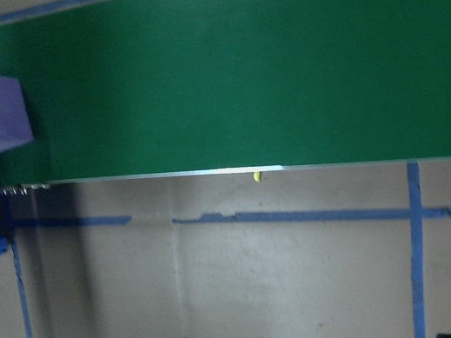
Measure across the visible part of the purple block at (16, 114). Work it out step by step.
Actual size ≈ 6.4 cm
Endpoints: (16, 79), (16, 146)
Size in pixels = 146 - 79 = 67 px
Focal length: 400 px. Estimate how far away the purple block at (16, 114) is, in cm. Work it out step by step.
Distance from the camera = focal length × actual size / size in pixels = 400 × 6.4 / 67 = 38.2 cm
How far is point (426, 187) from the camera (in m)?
0.352
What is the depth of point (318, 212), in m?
0.383
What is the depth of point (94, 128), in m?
0.363
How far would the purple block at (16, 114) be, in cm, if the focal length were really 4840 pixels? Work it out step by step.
Distance from the camera = focal length × actual size / size in pixels = 4840 × 6.4 / 67 = 462.3 cm
